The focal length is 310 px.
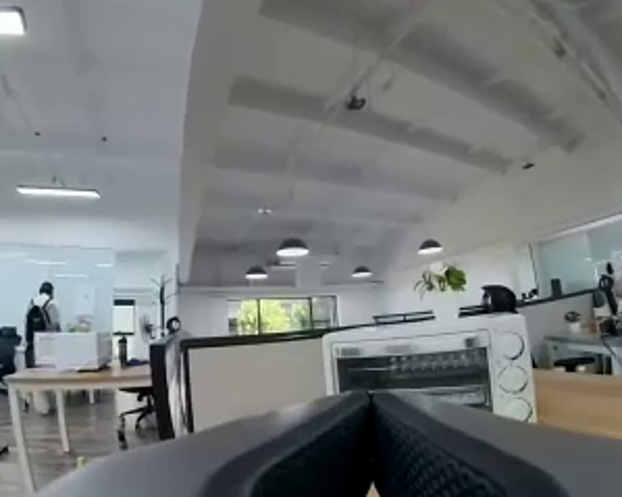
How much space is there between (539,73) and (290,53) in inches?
116.24

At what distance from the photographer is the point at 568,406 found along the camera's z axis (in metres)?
0.599

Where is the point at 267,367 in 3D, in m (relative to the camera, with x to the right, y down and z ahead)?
(-0.166, 0.430, 1.125)

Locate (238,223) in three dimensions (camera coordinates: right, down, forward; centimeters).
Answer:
(-148.4, -50.2, 643.9)

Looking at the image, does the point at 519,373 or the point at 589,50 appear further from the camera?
the point at 589,50

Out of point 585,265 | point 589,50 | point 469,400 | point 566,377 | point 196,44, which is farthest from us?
point 585,265

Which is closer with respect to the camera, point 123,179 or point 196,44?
point 196,44

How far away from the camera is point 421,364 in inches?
22.15

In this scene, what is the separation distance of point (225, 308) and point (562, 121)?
6.763 metres

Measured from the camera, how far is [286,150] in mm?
4954

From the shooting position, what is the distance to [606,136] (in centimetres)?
367.4

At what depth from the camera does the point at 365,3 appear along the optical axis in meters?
2.289

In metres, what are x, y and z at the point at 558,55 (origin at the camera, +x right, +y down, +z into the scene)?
(2.408, -1.990, 2.235)

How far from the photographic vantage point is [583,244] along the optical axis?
4.349 m

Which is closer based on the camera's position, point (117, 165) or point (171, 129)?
point (171, 129)

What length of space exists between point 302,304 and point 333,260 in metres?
1.112

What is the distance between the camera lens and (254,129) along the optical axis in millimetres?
4359

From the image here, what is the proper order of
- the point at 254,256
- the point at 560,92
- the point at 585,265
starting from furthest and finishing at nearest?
the point at 254,256
the point at 585,265
the point at 560,92

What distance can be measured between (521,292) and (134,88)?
269.10 inches

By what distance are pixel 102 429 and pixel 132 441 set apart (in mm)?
640

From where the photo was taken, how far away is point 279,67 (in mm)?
3220

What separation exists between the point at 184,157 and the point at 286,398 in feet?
5.519

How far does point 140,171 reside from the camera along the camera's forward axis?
5.174 metres
